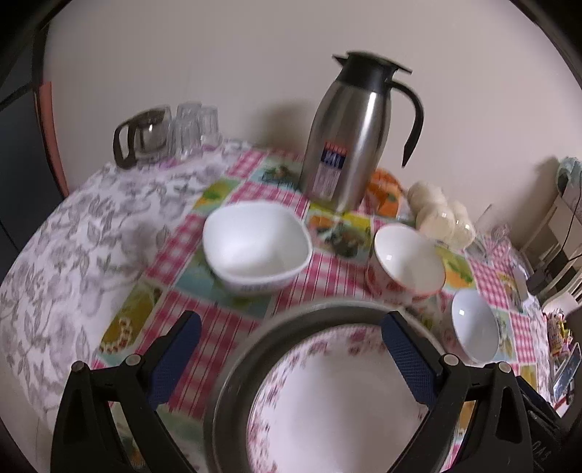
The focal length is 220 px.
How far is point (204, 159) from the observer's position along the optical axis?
0.434 meters

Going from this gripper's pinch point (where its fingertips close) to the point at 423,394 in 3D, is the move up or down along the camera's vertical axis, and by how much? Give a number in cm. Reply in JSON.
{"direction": "down", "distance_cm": 2.1}

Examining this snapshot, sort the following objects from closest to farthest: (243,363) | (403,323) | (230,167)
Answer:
(403,323) → (243,363) → (230,167)

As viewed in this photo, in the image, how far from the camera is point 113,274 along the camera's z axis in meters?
0.224

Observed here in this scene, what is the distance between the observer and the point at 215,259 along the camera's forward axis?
0.222 meters

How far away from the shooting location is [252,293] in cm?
22.4

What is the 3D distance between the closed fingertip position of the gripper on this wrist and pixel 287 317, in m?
0.045

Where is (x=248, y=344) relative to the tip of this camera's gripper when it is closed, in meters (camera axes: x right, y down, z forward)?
(-0.030, 0.034, 0.021)

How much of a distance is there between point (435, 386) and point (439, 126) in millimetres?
558

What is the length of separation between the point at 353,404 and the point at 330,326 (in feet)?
0.270

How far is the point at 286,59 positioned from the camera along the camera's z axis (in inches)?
14.37

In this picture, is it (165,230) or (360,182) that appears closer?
(165,230)

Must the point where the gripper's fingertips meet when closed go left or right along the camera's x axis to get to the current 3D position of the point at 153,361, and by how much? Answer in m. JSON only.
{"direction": "left", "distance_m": 0.050}

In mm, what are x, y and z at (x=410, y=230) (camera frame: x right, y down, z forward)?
(171, -28, 285)

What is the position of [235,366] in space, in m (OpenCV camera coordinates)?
(-0.038, 0.082, 0.139)

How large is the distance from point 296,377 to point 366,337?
71 mm

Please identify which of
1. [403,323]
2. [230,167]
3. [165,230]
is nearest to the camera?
[403,323]

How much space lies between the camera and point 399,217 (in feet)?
1.256

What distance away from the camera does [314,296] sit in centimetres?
26.5

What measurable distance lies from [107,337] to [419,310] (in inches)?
15.87

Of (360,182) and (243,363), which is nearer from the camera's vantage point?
(243,363)

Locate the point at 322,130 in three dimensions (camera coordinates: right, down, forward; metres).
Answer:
(0.049, -0.179, 0.299)

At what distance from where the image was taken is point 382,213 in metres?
0.374

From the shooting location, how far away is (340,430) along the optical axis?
146 millimetres

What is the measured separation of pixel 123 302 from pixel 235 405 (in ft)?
0.607

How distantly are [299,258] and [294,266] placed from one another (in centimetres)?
1.2

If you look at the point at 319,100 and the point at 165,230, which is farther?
the point at 319,100
